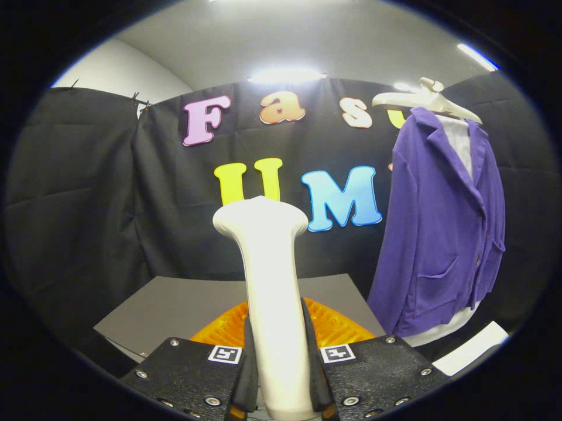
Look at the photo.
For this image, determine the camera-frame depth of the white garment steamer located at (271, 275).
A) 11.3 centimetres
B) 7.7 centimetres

A) 11.3 centimetres

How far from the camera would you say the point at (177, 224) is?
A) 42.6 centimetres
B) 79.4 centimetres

B) 79.4 centimetres

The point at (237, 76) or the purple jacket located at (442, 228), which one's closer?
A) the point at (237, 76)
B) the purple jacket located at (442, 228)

B) the purple jacket located at (442, 228)

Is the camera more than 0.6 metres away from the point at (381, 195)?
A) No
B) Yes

B) Yes

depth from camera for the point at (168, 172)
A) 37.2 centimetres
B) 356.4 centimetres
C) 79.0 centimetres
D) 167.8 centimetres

C) 79.0 centimetres

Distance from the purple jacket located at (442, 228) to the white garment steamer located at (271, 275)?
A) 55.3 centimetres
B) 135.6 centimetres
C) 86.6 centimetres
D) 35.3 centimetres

D) 35.3 centimetres

